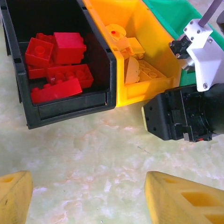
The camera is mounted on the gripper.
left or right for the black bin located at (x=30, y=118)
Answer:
Left.
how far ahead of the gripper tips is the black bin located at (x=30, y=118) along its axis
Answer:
Approx. 100 millimeters.
